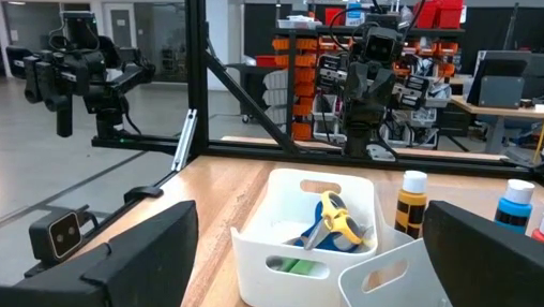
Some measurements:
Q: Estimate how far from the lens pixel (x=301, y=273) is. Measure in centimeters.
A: 32.2 cm
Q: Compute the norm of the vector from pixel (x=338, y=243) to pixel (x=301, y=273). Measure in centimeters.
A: 7.7 cm
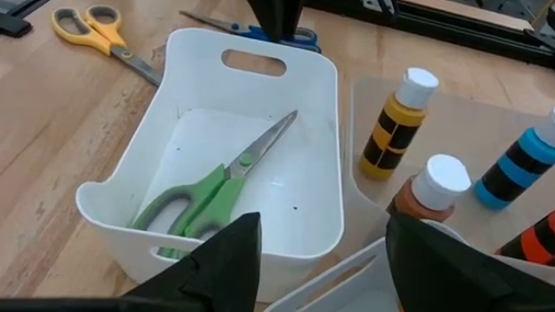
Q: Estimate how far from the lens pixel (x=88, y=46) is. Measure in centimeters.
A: 39.0 cm
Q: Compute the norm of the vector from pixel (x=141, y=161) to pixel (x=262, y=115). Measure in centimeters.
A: 13.1 cm
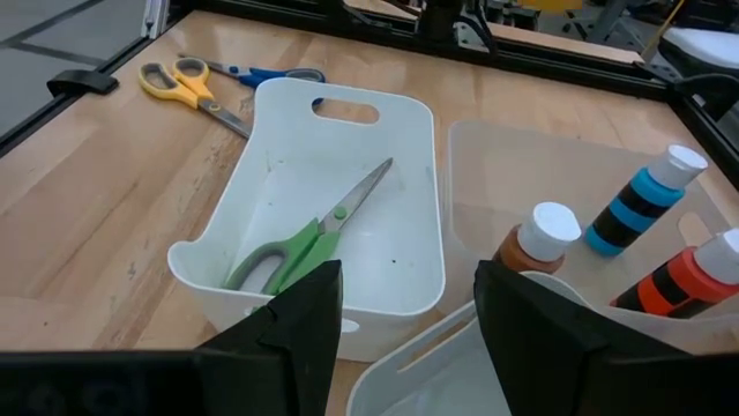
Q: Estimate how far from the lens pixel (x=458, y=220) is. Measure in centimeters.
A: 33.0 cm
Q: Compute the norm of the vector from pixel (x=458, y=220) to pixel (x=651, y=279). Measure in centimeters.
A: 14.2 cm
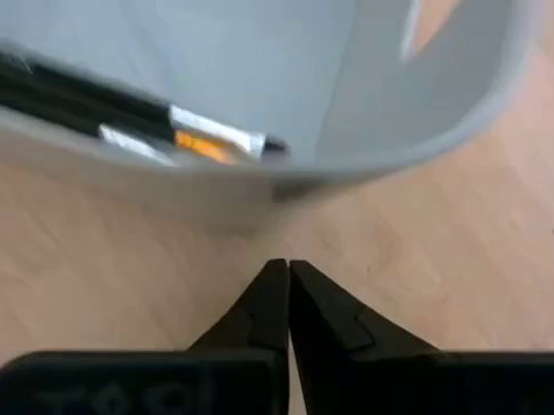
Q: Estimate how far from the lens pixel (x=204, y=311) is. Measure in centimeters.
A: 11.0 cm
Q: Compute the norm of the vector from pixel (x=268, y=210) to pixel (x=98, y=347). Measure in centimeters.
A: 6.5 cm
